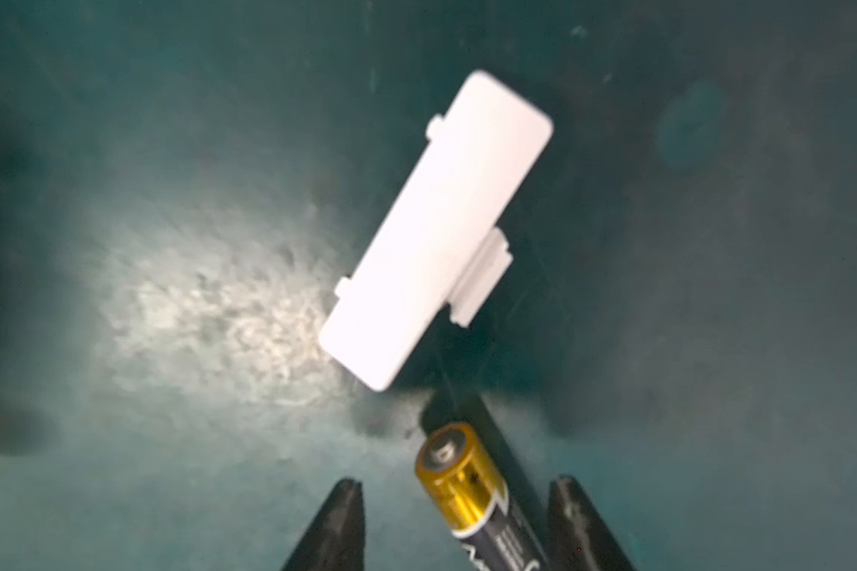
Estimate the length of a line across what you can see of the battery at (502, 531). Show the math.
Actual size ≈ 1.3 cm
Opposite edges: (466, 554), (524, 518)
Apparent size = √((524 - 466)² + (554 - 518)²) = 68 px
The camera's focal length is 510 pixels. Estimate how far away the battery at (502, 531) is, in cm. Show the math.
Distance from the camera = focal length · actual size / apparent size = 510 · 1.3 / 68 = 9.8 cm
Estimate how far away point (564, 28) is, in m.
0.090
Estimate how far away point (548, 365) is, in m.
0.108
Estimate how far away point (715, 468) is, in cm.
11.6
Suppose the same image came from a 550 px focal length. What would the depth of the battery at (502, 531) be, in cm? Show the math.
Distance from the camera = focal length · actual size / apparent size = 550 · 1.3 / 68 = 10.5 cm
